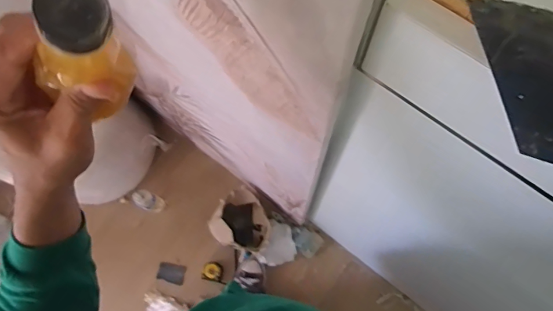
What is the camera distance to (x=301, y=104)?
48.0cm

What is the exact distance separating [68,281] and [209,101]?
49.0 centimetres

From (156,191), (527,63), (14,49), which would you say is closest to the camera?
(527,63)

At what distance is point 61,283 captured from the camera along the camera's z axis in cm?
38.4

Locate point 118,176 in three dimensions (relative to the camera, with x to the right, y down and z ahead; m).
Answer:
(-0.552, 0.073, 1.409)

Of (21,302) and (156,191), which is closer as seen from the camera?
(21,302)

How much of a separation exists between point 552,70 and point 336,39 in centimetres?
15.2

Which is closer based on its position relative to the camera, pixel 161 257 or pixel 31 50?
pixel 31 50

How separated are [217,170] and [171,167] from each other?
0.612ft

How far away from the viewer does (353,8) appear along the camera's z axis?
0.842ft

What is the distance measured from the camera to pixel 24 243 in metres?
0.34

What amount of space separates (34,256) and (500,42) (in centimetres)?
38.6

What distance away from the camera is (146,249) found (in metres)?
1.47

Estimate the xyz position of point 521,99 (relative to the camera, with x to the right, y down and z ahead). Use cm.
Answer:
(10.3, -2.4, 17.1)

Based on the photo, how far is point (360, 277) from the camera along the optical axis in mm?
1423

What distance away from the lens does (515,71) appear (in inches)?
7.09

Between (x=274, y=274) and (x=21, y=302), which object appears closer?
(x=21, y=302)

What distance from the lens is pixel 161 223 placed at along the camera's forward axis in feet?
4.92

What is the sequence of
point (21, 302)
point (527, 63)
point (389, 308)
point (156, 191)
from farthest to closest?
1. point (156, 191)
2. point (389, 308)
3. point (21, 302)
4. point (527, 63)

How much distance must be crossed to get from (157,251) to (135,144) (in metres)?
0.40

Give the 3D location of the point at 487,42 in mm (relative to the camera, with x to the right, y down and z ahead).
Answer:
(100, -54, 191)

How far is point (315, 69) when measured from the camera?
1.216 ft
